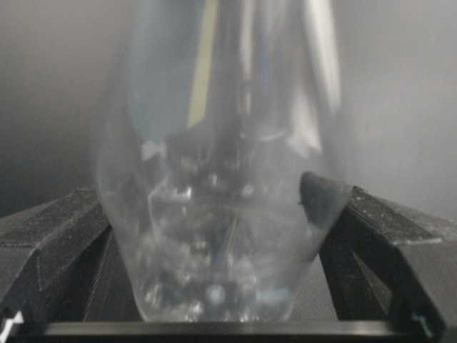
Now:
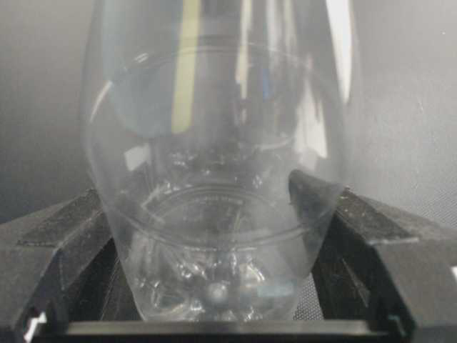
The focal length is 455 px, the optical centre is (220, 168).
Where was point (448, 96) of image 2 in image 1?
[449, 149]
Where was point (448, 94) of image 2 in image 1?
[449, 147]
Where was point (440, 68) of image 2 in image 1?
[441, 123]
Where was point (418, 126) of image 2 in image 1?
[421, 177]
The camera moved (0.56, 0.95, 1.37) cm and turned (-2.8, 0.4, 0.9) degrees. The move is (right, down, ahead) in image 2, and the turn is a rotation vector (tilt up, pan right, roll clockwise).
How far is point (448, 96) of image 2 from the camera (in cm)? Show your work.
Same point in image 1: (449, 149)
Lens distortion: small
With the camera's turn undone = (449, 149) rotated by (2.8, -0.4, -0.9) degrees = (445, 123)
Disparity in y = 123 − 96 = 27 px
Pixels from centre = 123 − 168 = -45 px
Depth = (focal length × move down − pixels from centre × move ahead) ÷ disparity = (455 × 0.95 − (-45) × 1.37) ÷ 27 = (432.25 − (-61.65)) ÷ 27 = 493.9 ÷ 27 = 18.3 cm
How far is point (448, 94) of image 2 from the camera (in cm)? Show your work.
Same point in image 1: (449, 147)
Lens distortion: small
With the camera's turn undone = (449, 147) rotated by (2.8, -0.4, -0.9) degrees = (445, 121)
Disparity in y = 121 − 94 = 27 px
Pixels from centre = 121 − 168 = -47 px
Depth = (focal length × move down − pixels from centre × move ahead) ÷ disparity = (455 × 0.95 − (-47) × 1.37) ÷ 27 = (432.25 − (-64.39)) ÷ 27 = 496.64 ÷ 27 = 18.4 cm
